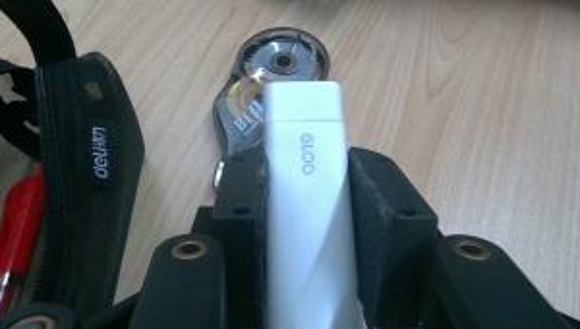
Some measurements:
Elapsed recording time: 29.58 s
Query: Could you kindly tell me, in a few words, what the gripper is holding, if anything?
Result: A white glue stick
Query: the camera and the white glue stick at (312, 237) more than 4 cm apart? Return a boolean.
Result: true
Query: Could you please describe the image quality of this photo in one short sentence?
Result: The photo is somewhat soft and low in resolution, but the main objects are still recognisable.
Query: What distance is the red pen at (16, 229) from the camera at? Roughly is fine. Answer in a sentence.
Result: The distance from the camera to the red pen at (16, 229) is 17 cm.
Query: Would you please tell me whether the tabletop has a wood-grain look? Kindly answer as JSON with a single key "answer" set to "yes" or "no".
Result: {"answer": "yes"}
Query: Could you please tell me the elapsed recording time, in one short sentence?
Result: The elapsed recording time is 29.58 s.
